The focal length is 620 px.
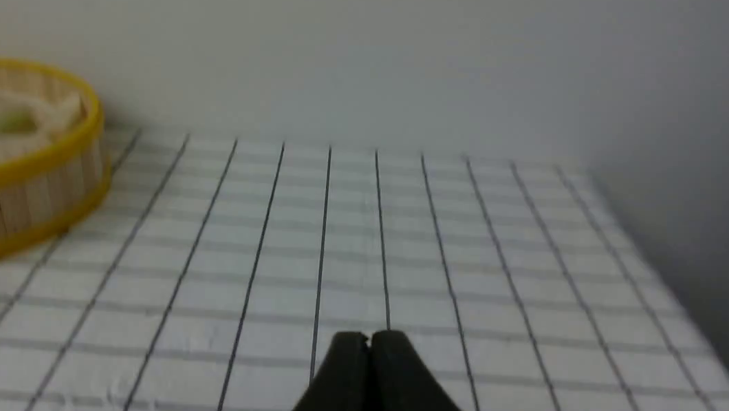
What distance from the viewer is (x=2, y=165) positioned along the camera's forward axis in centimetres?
40.0

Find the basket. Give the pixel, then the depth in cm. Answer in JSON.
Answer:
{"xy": [0, 213], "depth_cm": 41.0}

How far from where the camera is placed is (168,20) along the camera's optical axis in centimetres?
56.8

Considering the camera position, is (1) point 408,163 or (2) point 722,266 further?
(2) point 722,266

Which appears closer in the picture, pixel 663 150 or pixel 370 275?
pixel 370 275

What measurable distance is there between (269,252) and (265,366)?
0.12m

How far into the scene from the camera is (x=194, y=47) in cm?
58.2

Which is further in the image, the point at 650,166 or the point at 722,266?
the point at 722,266

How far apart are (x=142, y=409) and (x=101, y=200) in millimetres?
231

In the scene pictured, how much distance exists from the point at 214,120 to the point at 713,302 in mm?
600

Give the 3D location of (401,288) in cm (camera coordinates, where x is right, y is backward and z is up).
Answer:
(2.6, -44.3, -5.9)

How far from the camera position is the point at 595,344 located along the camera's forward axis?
412mm

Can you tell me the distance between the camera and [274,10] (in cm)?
56.2

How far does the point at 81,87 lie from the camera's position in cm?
53.7

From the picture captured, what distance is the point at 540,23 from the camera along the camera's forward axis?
0.57 m

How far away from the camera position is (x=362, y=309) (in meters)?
0.42

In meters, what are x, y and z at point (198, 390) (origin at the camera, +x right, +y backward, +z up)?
(-0.091, -0.339, -0.101)

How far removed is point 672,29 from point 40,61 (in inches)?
23.04
